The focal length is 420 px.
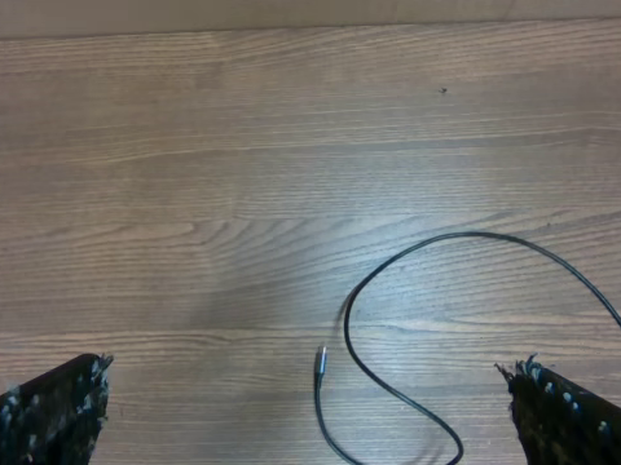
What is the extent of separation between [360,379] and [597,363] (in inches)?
10.37

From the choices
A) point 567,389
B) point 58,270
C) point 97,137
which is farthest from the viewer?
point 97,137

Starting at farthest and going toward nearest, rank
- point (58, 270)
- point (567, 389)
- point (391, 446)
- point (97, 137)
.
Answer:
point (97, 137)
point (58, 270)
point (391, 446)
point (567, 389)

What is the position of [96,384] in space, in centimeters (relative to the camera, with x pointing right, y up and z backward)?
(-4.7, -3.4, -9.3)

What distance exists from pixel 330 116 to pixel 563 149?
0.288m

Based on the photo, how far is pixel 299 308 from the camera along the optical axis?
18.64 inches

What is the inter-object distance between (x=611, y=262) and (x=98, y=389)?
0.552 meters

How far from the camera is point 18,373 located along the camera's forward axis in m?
0.465

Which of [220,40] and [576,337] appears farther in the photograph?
[220,40]

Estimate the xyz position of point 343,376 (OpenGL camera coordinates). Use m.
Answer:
(0.036, -0.158, -0.458)

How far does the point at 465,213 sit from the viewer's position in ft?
1.615

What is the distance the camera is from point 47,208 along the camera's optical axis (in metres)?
0.503

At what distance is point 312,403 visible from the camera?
1.486ft

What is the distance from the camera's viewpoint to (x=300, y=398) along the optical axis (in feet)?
1.490

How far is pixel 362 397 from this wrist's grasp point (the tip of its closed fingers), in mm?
390

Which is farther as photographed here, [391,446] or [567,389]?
[391,446]

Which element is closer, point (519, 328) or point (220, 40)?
point (519, 328)

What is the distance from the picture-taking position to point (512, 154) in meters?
0.506

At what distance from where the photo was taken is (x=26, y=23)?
528 mm

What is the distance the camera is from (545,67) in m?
0.529

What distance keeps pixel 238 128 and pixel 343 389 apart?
33.0 cm

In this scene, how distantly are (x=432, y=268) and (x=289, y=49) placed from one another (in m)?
0.328

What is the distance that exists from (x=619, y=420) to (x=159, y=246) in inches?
18.92

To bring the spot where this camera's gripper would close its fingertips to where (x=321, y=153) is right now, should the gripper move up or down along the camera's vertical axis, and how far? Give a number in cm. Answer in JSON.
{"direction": "up", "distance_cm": 13.0}

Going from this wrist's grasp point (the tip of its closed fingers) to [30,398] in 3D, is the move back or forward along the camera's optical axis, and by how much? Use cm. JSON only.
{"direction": "back", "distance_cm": 2.4}

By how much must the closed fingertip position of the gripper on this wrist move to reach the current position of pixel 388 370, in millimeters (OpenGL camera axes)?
(86, -117, -363)

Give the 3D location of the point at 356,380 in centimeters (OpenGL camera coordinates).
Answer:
(5.0, -16.2, -45.7)
